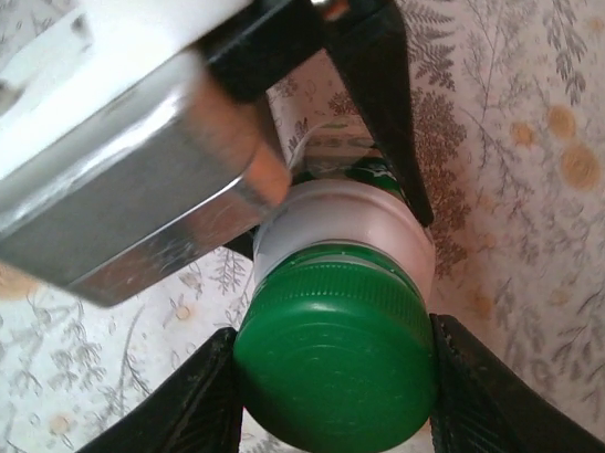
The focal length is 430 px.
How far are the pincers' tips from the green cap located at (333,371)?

about 1.7 centimeters

